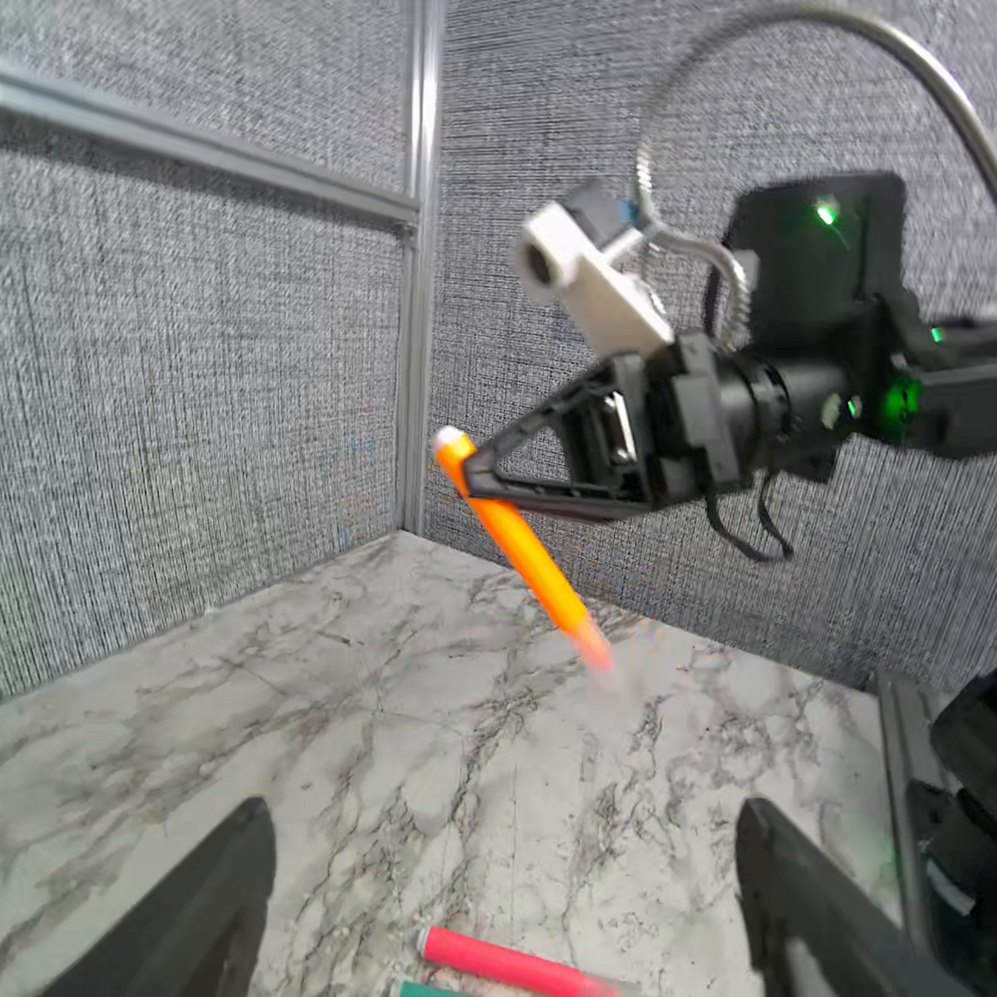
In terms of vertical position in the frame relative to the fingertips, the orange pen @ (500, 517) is further up.
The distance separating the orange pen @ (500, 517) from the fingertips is 15 cm.
